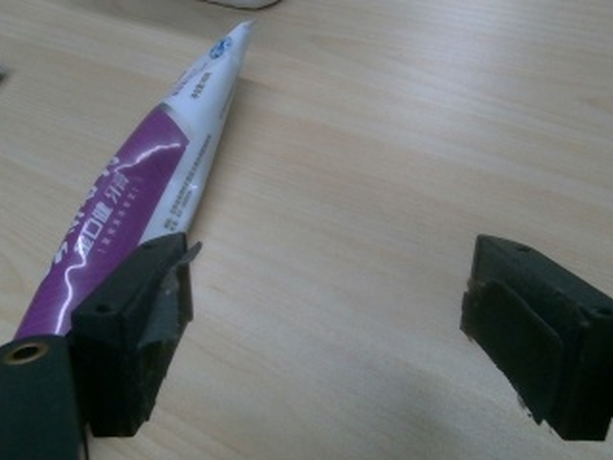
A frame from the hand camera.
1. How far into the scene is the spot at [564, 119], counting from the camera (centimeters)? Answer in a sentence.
It's 19.6cm away.
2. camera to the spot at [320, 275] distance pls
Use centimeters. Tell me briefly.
Roughly 15.8cm from the viewpoint.
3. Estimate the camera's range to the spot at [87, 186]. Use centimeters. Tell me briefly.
Around 18.7cm.
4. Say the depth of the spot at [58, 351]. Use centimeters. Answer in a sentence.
That's 6.1cm.
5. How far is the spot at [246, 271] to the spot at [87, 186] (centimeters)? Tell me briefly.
9.0cm or so.
